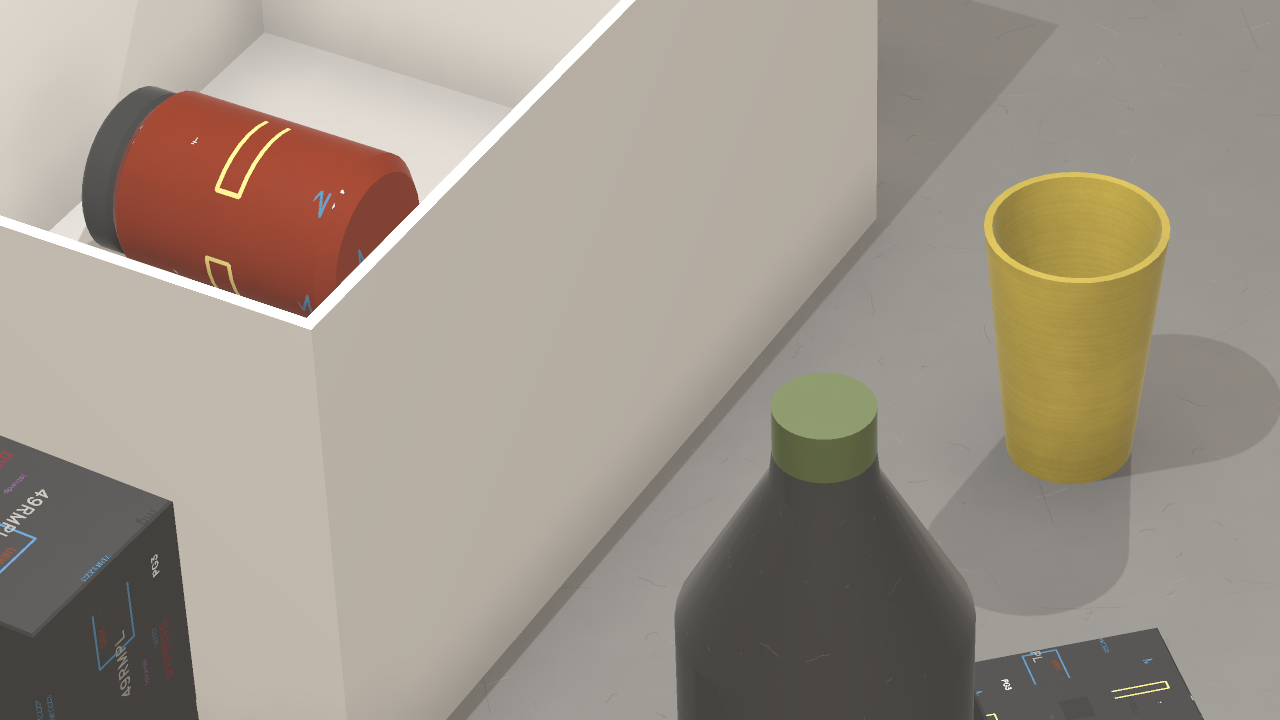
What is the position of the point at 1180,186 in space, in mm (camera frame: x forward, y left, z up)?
(1897, -222, 71)

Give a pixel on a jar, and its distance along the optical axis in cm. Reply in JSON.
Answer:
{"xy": [239, 197], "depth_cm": 179.7}

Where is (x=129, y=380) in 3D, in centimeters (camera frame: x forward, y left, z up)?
(154.0, 17.1, -0.7)

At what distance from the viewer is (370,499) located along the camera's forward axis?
5.091 feet

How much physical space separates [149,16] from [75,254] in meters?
0.41

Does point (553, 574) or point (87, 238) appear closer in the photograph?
point (553, 574)

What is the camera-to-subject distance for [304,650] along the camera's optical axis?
1.57 metres

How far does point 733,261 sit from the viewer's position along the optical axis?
176.7 cm

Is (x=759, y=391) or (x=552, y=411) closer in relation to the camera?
(x=552, y=411)

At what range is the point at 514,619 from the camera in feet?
5.52

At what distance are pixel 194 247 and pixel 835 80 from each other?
0.853 feet

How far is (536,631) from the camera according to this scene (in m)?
1.69

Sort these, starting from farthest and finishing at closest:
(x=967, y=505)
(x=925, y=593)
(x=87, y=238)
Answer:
(x=87, y=238) → (x=967, y=505) → (x=925, y=593)

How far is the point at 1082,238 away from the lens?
5.716 ft

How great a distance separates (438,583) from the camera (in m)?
1.62

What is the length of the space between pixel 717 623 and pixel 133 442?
0.31 meters

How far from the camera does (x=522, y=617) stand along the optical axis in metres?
1.69

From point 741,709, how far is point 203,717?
14.05 inches
